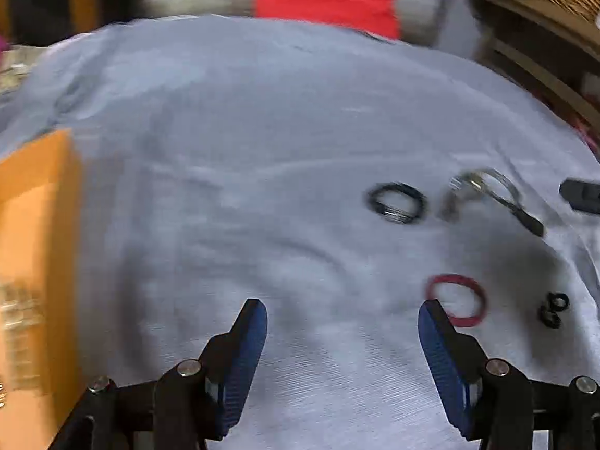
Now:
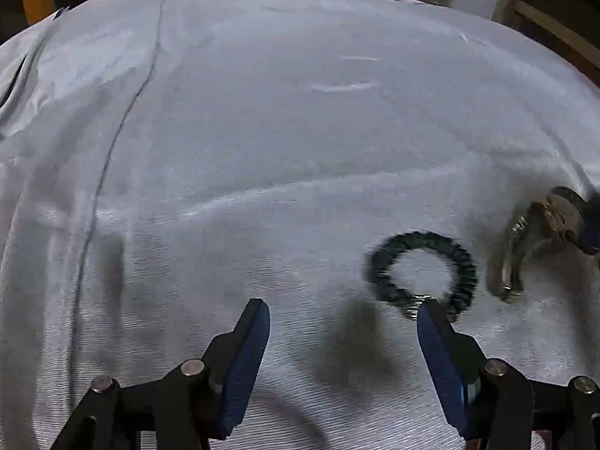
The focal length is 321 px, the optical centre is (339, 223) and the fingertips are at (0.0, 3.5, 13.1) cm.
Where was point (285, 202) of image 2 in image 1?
[301, 178]
